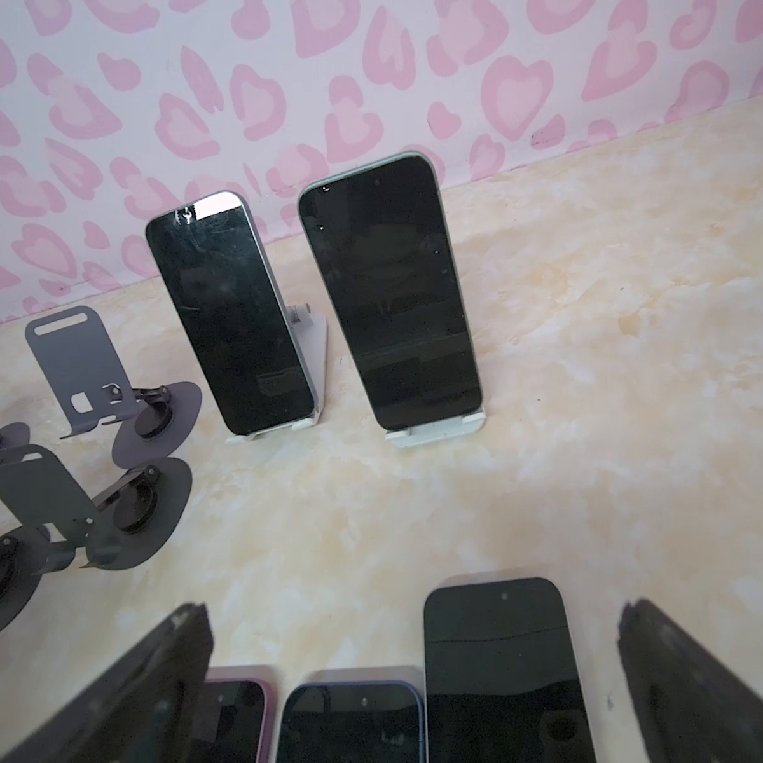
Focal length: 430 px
In this image, how far are the gripper's fingertips from the white stand at pixel x=463, y=425 in mm?

187 millimeters

lateral delta fingertips to the dark phone at pixel x=505, y=697
Measure in mm.

right by 42 millimeters

Work out how far the dark phone at pixel x=505, y=697 is from the camera's viewpoint. Measure in mm.

190 millimeters

